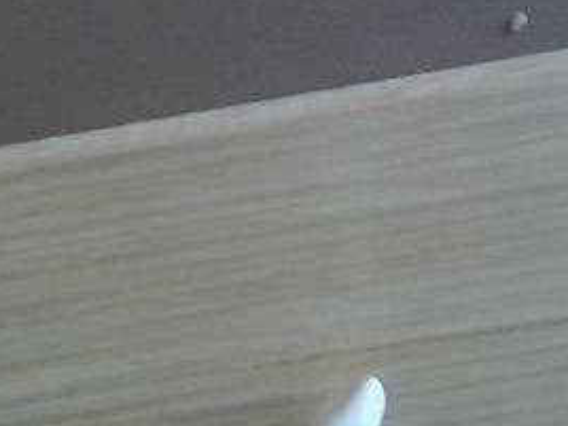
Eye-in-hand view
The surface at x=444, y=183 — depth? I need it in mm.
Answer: 159
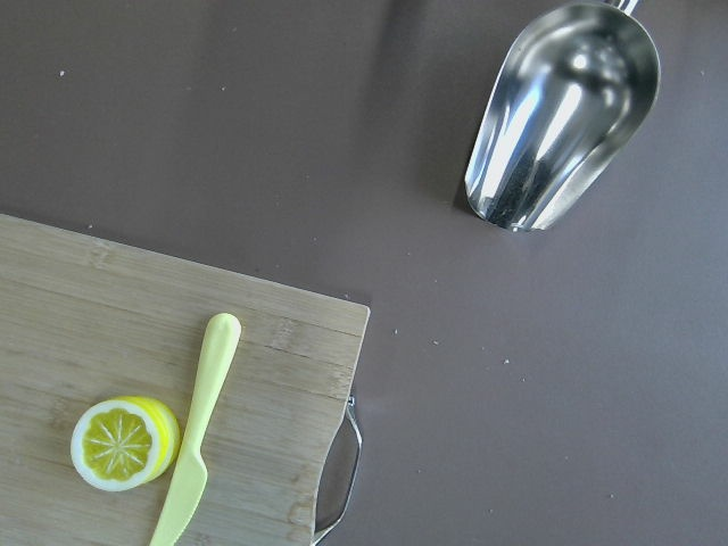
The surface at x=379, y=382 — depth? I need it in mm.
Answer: 370
